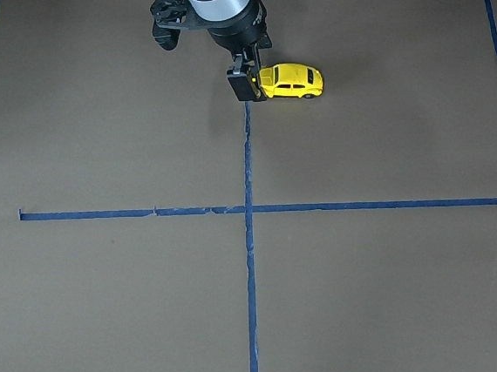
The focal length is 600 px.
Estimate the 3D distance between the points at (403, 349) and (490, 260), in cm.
17.1
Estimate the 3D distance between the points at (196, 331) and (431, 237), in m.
0.338
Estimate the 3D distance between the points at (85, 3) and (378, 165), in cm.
53.0
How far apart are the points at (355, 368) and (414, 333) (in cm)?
8.9
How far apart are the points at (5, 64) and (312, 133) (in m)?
0.478
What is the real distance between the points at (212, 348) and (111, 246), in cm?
19.2
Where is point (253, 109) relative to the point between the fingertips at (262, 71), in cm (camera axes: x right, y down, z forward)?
-1.4, 5.7, 0.2
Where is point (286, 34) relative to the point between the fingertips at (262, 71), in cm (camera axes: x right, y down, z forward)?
3.4, -6.5, 6.2
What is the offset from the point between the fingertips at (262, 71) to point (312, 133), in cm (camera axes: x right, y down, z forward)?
7.3, 9.3, -0.8
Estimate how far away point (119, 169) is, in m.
0.847
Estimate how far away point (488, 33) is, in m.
0.972
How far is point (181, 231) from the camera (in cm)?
81.6
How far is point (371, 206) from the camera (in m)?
0.846
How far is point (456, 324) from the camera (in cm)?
78.2
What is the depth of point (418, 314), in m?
0.785
